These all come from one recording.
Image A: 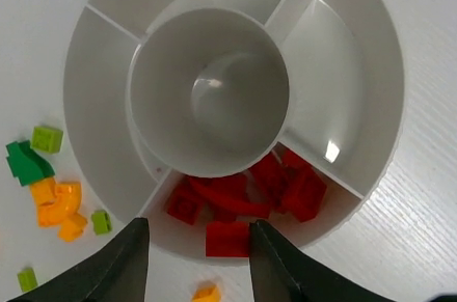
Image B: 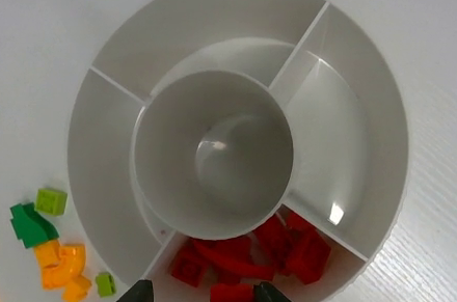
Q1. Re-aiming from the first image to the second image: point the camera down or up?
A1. Up

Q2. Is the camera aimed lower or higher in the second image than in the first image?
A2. Higher

